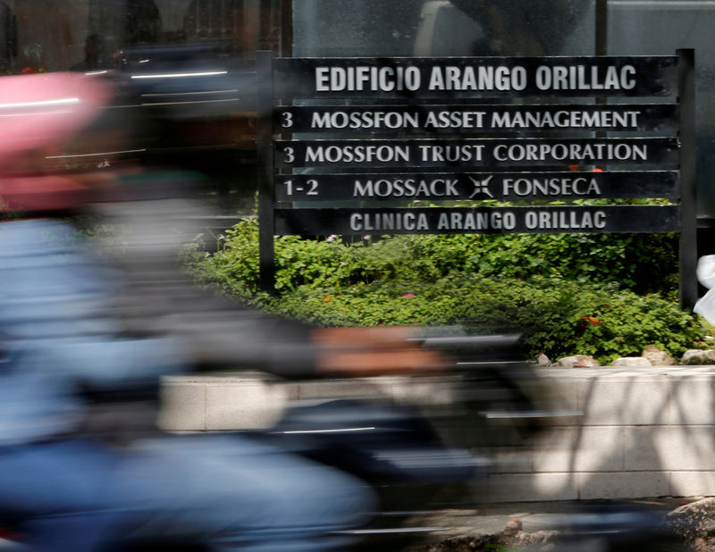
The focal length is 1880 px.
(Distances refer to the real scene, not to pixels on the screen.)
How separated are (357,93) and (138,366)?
9349 millimetres

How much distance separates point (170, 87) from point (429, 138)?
9.07 meters

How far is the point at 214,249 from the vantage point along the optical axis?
16500 millimetres

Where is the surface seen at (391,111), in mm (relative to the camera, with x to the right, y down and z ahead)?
(247, -1182, 13500)

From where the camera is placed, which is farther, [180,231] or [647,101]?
[647,101]

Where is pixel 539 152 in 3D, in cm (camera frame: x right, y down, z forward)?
(131, -89, 1352)

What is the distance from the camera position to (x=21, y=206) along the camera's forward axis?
4.48 m

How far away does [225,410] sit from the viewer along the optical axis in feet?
29.9

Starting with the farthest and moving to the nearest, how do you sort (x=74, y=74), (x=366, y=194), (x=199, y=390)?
(x=366, y=194) > (x=199, y=390) > (x=74, y=74)

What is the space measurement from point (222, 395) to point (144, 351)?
16.0 ft

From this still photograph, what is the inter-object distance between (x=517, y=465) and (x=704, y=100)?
10.4 metres

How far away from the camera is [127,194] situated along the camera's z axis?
15.3 ft

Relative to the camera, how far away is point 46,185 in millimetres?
4496

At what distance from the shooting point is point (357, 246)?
15242 mm

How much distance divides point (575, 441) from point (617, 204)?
543cm

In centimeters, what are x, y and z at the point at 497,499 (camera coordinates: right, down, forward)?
(46, 74, 623)

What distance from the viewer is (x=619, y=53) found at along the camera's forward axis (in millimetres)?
17687

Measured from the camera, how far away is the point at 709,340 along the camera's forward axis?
12.1m

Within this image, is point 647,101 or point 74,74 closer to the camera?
point 74,74

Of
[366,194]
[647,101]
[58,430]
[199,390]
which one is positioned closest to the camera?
[58,430]

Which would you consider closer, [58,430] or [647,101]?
[58,430]

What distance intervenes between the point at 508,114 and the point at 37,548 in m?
9.74

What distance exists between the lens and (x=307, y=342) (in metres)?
4.89
